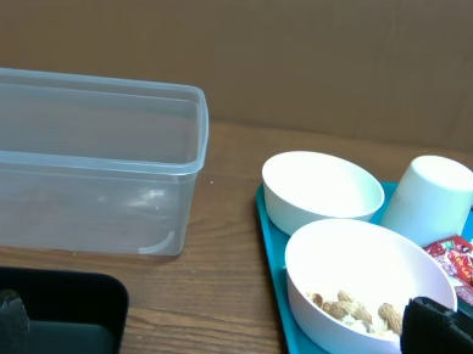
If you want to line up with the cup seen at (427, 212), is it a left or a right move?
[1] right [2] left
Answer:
1
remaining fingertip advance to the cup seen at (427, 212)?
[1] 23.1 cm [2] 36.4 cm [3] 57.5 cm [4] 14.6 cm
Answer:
1
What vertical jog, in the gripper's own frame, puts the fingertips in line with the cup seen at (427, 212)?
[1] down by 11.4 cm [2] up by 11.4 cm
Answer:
1
